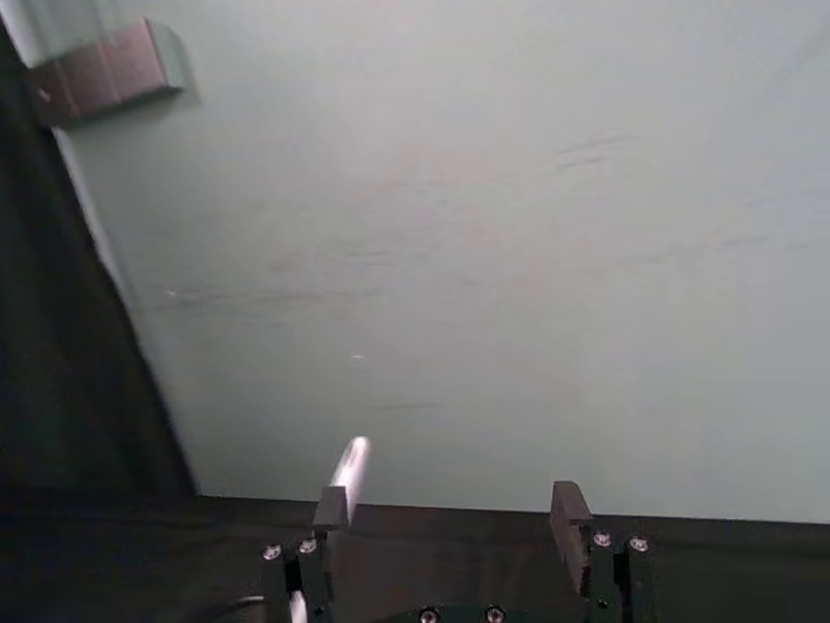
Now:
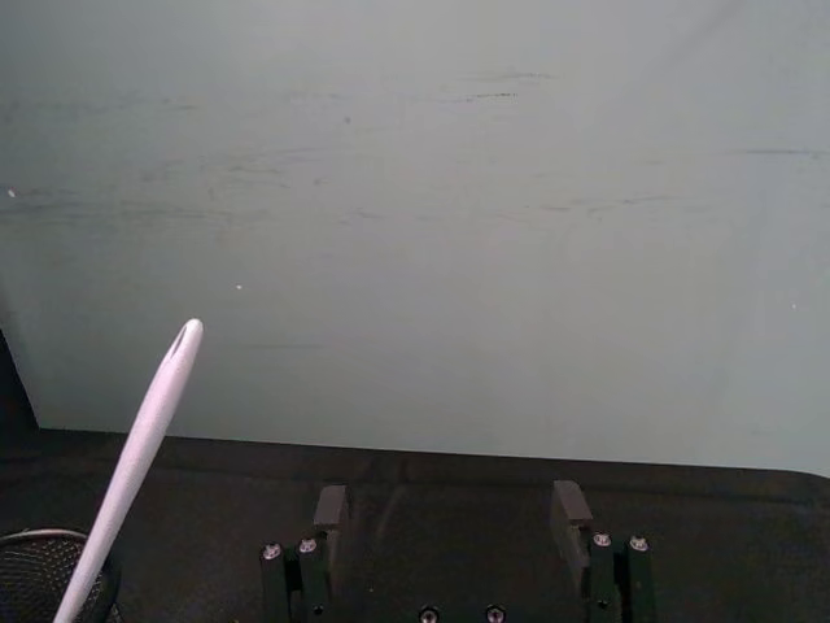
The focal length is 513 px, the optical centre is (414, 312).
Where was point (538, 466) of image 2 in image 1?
[658, 526]
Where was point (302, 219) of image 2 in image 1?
[409, 292]
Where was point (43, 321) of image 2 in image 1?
[196, 396]
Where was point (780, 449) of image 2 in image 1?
out of view
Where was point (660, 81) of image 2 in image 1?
[747, 127]
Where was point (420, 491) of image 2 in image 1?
[544, 552]
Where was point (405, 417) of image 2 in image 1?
[520, 470]
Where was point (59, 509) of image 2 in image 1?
[236, 568]
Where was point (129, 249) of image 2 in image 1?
[262, 330]
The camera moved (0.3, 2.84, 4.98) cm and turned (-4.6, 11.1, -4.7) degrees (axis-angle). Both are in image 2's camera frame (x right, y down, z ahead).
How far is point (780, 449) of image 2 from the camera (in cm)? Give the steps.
In image 1: out of view, so can't triangulate
Depth by eye ≈ 69.2 cm
